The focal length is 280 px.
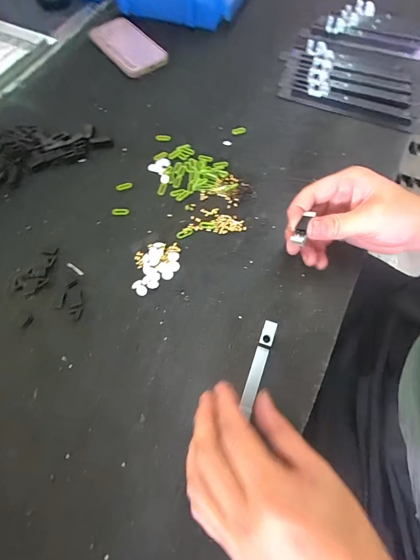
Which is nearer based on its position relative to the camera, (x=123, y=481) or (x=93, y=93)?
(x=123, y=481)

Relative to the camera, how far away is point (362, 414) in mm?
372

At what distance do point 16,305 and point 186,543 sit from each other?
0.940ft

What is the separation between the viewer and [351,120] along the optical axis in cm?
40.6

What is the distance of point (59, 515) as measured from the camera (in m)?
0.244

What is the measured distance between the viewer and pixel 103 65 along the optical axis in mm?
473

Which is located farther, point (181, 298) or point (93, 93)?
point (93, 93)

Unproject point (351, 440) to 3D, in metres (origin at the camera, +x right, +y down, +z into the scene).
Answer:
(0.181, 0.204, 0.361)

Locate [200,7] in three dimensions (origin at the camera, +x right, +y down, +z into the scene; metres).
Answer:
(-0.017, -0.465, 0.485)

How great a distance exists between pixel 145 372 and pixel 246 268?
15.6 cm

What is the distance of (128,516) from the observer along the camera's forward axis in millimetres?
239

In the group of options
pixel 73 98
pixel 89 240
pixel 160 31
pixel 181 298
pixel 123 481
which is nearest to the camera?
pixel 123 481

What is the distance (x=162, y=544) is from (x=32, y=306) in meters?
0.261

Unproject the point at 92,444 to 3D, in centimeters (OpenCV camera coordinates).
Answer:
(-10.9, 15.2, 26.3)

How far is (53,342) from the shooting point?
0.302 metres

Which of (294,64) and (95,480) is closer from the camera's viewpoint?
(95,480)

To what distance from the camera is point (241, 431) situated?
0.204 m

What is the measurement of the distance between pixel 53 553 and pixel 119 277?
24.7 centimetres

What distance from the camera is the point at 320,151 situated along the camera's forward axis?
0.396 m

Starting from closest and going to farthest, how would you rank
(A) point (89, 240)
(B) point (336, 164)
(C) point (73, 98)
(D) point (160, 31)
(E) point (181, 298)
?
(E) point (181, 298) → (A) point (89, 240) → (B) point (336, 164) → (C) point (73, 98) → (D) point (160, 31)

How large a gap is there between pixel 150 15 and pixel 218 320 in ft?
1.976

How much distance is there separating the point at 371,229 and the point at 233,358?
177 mm

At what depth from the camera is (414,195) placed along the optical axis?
26.3 cm
